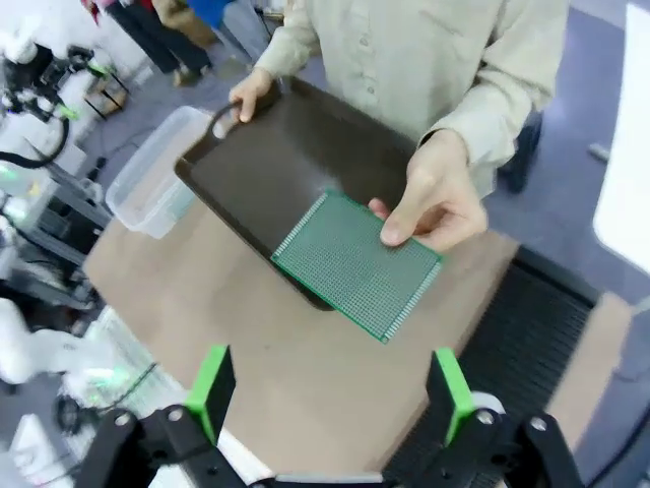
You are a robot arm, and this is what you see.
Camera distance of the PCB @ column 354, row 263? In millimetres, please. 294
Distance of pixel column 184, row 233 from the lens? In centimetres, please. 82.2
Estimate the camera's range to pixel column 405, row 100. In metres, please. 0.549
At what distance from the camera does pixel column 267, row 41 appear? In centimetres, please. 210.1
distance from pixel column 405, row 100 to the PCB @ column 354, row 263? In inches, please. 14.8
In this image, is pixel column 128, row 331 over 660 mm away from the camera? yes
